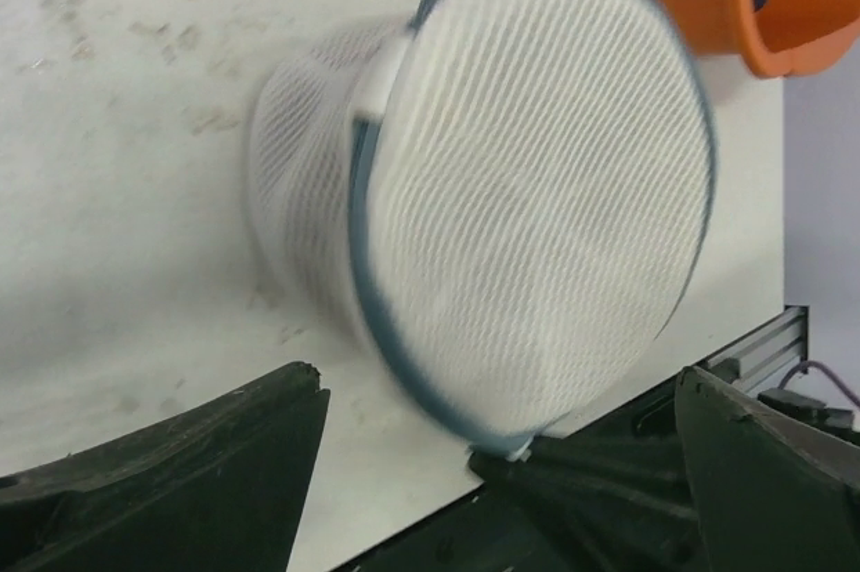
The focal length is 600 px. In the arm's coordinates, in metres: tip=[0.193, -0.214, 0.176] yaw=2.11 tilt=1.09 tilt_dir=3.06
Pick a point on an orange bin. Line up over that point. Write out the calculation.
Orange bin: at (810, 46)
Going straight down, the gripper lands at: (407, 360)
Error right in the image ≈ 0.387 m
Error up in the image ≈ 0.193 m
Image right, in the arm's axes = (cos(yaw), sin(yaw)) = (cos(2.11), sin(2.11)) = (-0.513, 0.858)
Image up, in the arm's axes = (-sin(yaw), cos(yaw)) = (-0.858, -0.513)
Move = error right × image right + error up × image up = 0.387 × (-0.513, 0.858) + 0.193 × (-0.858, -0.513) = (-0.364, 0.233) m
Target = tip + move = (0.193, -0.214) + (-0.364, 0.233) = (-0.171, 0.019) m
Length of the move = √((-0.364)² + 0.233²) = 0.432 m
Lined up before moving (within 0.02 m)? 0.432 ≥ 0.02, so no
